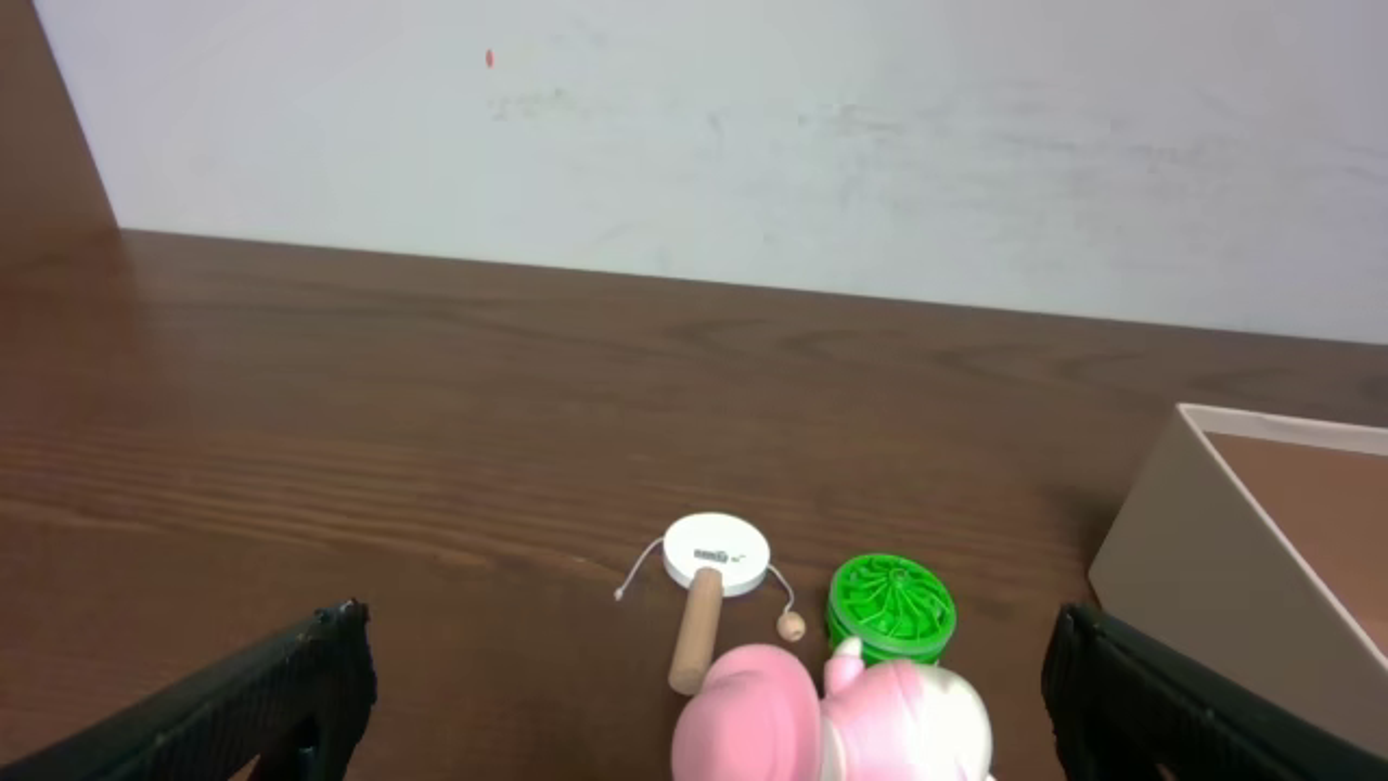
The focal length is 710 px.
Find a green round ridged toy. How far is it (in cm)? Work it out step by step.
Position in the image: (890, 599)
Edge pixels: (829, 608), (955, 608)
Span in pixels = 955 - 829 = 126 px
Real span ≈ 5.3 cm
Depth = focal length * real span / span in pixels = 710 * 5.3 / 126 = 29.9 cm
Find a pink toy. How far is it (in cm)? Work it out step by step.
Position in the image: (894, 727)
Edge pixels: (686, 709), (983, 709)
Span in pixels = 983 - 686 = 297 px
Real span ≈ 9.9 cm
Depth = focal length * real span / span in pixels = 710 * 9.9 / 297 = 23.7 cm
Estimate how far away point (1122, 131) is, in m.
0.520
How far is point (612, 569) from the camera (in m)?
0.327
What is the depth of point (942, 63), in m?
0.506
